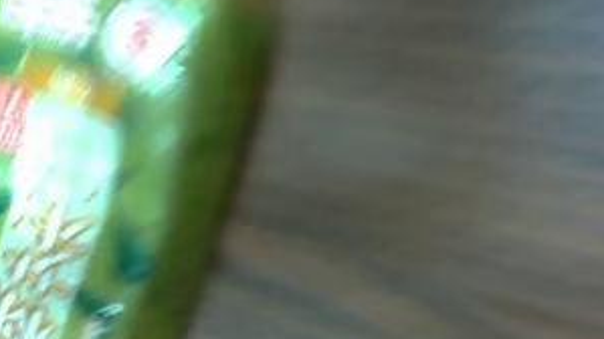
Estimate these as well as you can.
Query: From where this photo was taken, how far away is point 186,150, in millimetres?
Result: 139 millimetres
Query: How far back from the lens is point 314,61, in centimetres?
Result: 16 centimetres
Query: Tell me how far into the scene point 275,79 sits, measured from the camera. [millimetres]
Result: 164 millimetres
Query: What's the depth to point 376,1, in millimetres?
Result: 157 millimetres
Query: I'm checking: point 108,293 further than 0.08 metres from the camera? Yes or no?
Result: yes
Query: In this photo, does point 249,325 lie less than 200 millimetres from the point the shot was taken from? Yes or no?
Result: yes
